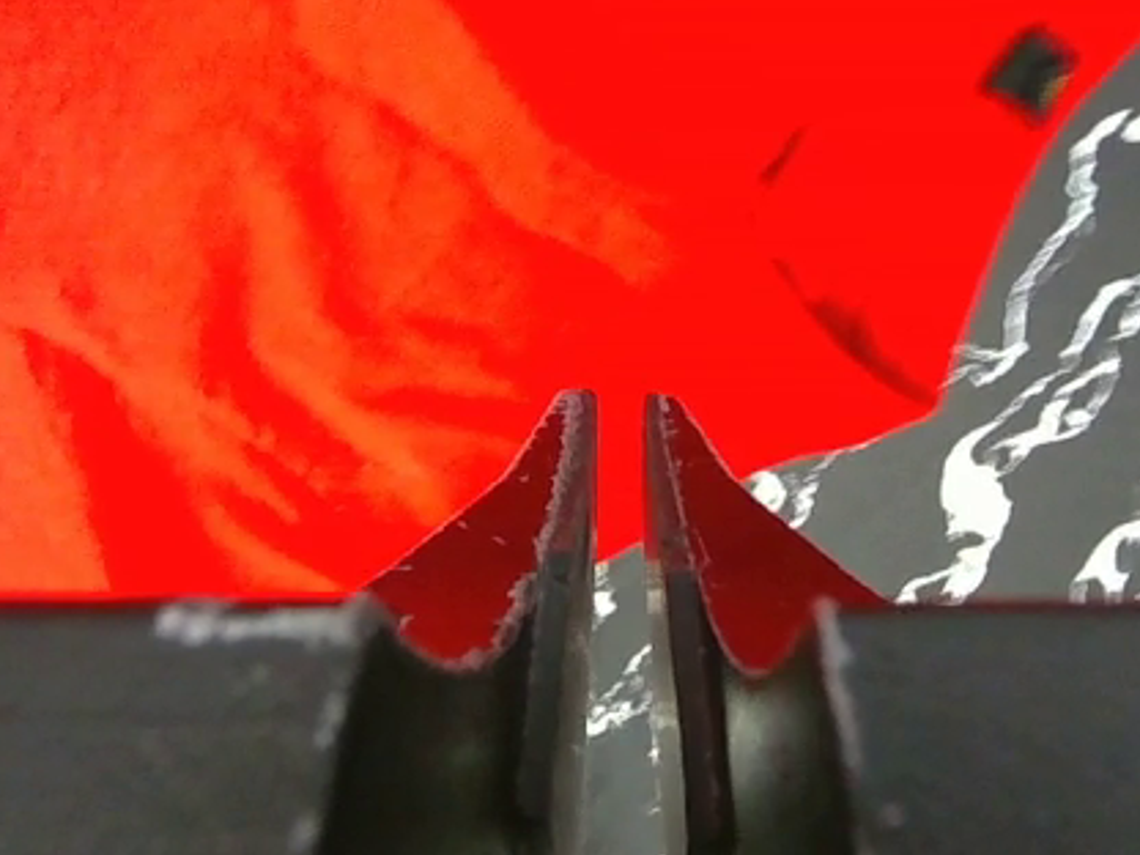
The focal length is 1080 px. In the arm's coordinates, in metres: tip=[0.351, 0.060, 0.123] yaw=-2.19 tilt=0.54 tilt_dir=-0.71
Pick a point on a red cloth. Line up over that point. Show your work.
Red cloth: at (294, 23)
Spot straight below the gripper: (598, 207)
Gap right in the picture ≈ -0.065 m
Gap up in the picture ≈ 0.043 m
Picture right, in the arm's axes = (cos(yaw), sin(yaw)) = (cos(-2.19), sin(-2.19)) = (-0.580, -0.814)
Picture up, in the arm's axes = (-sin(yaw), cos(yaw)) = (0.814, -0.580)
Move = gap right × picture right + gap up × picture up = -0.065 × (-0.580, -0.814) + 0.043 × (0.814, -0.580) = (0.073, 0.028) m
Goal = tip + move = (0.351, 0.060) + (0.073, 0.028) = (0.424, 0.088) m
Length of the move = √(0.073² + 0.028²) = 0.078 m
Lined up already (within 0.02 m)? 0.078 ≥ 0.02, so no
